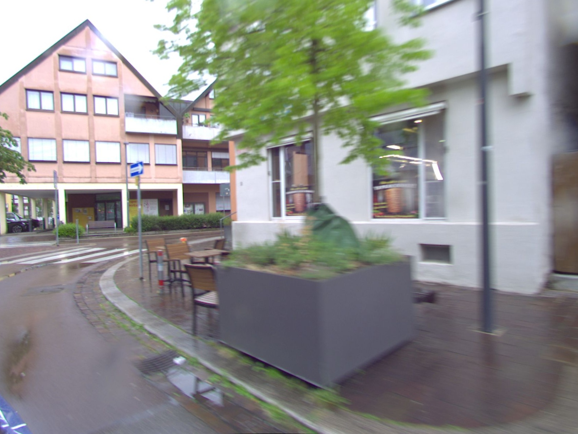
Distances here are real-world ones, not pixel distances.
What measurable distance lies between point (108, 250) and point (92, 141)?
1312cm

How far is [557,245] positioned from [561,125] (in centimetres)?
191

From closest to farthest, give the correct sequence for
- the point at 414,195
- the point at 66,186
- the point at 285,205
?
the point at 414,195, the point at 285,205, the point at 66,186

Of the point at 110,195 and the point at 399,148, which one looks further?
the point at 110,195

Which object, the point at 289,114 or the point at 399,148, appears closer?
the point at 289,114

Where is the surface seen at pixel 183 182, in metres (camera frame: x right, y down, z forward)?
(-8.57, -2.74, 28.89)

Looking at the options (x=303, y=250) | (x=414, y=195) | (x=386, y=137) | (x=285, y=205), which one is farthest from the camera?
(x=285, y=205)

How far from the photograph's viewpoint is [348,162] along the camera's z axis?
762 centimetres

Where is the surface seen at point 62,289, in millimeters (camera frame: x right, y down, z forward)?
(-15412, 4811, 23927)

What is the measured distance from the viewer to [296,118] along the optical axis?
297cm

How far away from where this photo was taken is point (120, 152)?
84.5 ft

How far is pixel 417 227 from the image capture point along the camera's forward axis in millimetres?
6540

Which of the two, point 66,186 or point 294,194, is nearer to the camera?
point 294,194

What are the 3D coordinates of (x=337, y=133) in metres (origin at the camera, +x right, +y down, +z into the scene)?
(1.02, -1.73, 7.72)

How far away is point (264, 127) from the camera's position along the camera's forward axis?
2845mm

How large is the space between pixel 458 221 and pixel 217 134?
4.16 m

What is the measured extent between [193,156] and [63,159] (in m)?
9.95

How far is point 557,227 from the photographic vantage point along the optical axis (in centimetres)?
580

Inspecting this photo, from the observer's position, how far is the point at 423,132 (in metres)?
6.55

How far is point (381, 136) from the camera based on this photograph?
15.3 feet

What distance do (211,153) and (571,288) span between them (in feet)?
95.5

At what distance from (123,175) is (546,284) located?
26.1 metres

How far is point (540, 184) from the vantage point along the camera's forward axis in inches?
213
